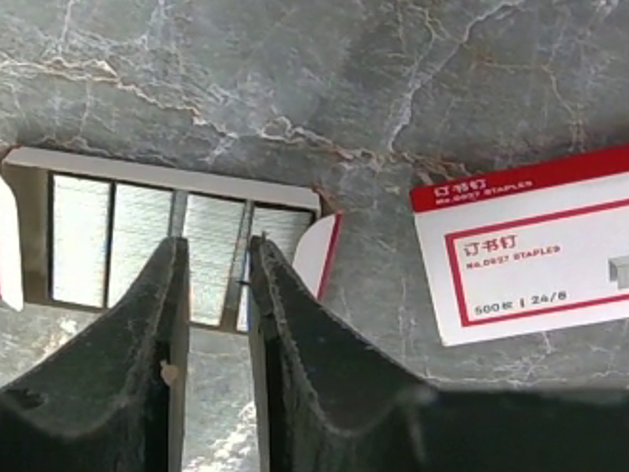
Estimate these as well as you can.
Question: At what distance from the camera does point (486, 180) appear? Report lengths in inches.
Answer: 6.3 inches

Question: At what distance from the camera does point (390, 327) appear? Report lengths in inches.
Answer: 7.5 inches

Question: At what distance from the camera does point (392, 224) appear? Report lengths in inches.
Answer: 6.7 inches

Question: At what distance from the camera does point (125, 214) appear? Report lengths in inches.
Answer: 6.3 inches

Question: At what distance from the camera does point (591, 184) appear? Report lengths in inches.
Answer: 6.0 inches

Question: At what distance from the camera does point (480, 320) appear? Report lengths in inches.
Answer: 6.8 inches

